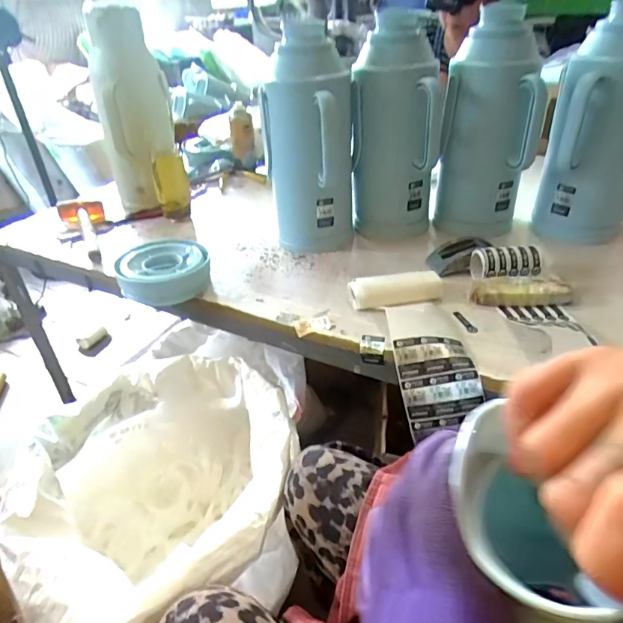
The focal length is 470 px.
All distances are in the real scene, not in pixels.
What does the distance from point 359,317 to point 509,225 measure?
426 millimetres

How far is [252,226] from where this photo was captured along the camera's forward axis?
1.161 m

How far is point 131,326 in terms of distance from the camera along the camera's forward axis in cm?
170.6

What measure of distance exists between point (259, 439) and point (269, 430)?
24 mm

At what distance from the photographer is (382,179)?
888mm

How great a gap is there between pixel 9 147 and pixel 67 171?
25.5cm

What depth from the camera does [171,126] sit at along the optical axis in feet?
3.439

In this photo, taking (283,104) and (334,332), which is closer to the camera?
(334,332)

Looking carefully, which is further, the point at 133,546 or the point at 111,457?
the point at 111,457

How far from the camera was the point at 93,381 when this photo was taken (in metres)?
1.530

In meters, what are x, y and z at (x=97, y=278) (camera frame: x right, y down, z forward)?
(-0.391, -0.060, 0.854)

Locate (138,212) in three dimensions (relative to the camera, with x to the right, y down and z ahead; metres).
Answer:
(-0.385, -0.221, 1.040)

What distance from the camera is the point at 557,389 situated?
0.600 ft

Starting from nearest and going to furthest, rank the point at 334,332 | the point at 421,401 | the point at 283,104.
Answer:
the point at 421,401 → the point at 334,332 → the point at 283,104

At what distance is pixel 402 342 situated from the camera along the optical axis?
62.3 centimetres

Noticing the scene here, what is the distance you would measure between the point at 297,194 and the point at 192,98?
1548 mm

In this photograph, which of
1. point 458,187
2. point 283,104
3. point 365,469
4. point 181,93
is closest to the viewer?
point 365,469

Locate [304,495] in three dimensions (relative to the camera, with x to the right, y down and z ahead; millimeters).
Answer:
(-8, 204, 519)

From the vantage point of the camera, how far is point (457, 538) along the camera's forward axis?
170 mm

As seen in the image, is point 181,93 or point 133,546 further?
point 181,93

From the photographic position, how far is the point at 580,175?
0.803 metres

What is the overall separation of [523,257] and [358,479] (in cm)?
45.4

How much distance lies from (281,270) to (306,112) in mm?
264
